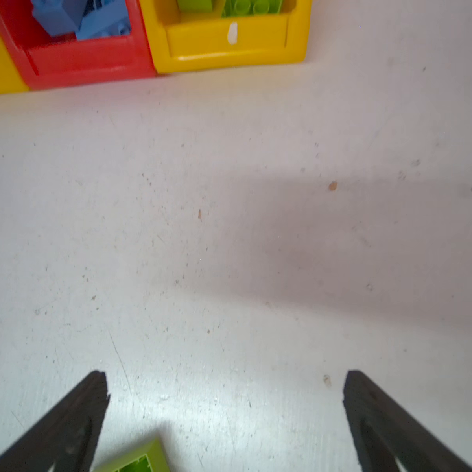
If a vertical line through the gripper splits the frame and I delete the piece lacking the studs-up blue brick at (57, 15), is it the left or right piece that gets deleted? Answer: right
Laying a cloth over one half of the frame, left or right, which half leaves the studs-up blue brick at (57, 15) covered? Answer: left
